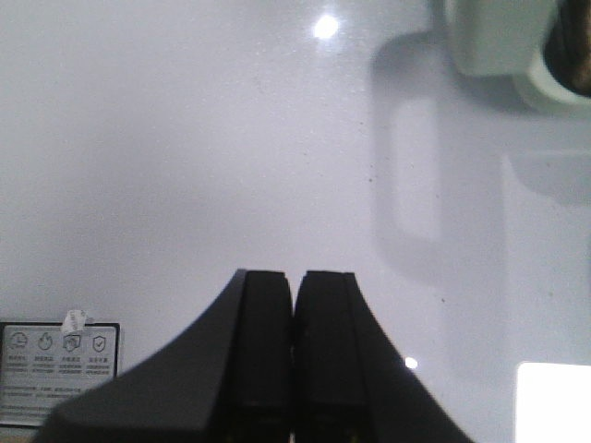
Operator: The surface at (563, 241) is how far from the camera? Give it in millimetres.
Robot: 282 mm
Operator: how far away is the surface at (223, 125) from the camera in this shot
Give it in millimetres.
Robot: 329 mm
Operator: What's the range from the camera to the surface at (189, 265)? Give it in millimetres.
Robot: 317 mm
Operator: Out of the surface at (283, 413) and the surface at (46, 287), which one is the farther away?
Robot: the surface at (46, 287)
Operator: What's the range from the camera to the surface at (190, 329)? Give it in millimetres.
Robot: 85 mm
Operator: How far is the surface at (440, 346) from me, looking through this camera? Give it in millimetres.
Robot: 284 mm
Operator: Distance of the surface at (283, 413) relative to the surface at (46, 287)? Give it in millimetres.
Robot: 315 mm
